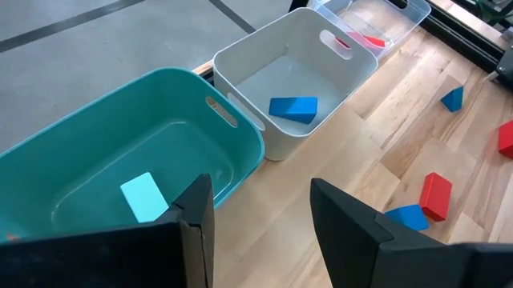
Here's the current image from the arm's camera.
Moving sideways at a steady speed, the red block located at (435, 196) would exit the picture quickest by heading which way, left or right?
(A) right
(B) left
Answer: (A) right
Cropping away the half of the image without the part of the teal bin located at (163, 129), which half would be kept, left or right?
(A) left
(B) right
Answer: (A) left
